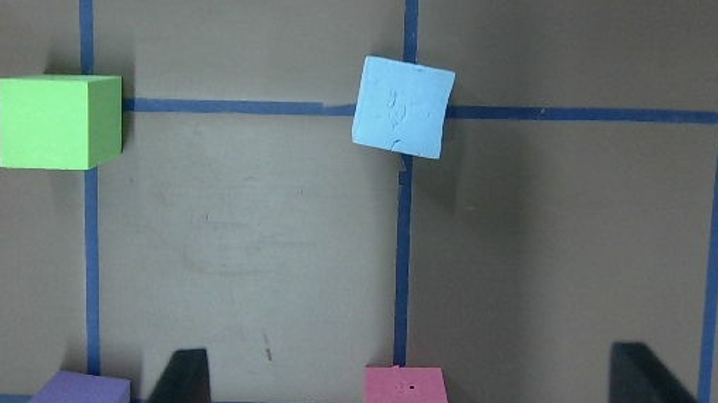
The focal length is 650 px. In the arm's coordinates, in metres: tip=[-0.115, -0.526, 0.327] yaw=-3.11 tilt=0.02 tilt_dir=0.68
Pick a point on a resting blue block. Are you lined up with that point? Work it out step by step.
Resting blue block: at (402, 101)
Going straight down, the gripper lands at: (377, 147)
Error right in the picture ~ 0.016 m
Error up in the picture ~ 0.040 m
Picture right, in the arm's axes = (cos(yaw), sin(yaw)) = (cos(-3.11), sin(-3.11)) = (-1.000, -0.032)
Picture up, in the arm's axes = (-sin(yaw), cos(yaw)) = (0.032, -1.000)
Move = error right * picture right + error up * picture up = 0.016 * (-1.000, -0.032) + 0.040 * (0.032, -1.000) = (-0.015, -0.041) m
New position = tip + move = (-0.115, -0.526) + (-0.015, -0.041) = (-0.130, -0.567) m
Distance to move = sqrt((-0.015)**2 + (-0.041)**2) = 0.044 m
Lined up (within 0.02 m)? 0.044 >= 0.02, so no
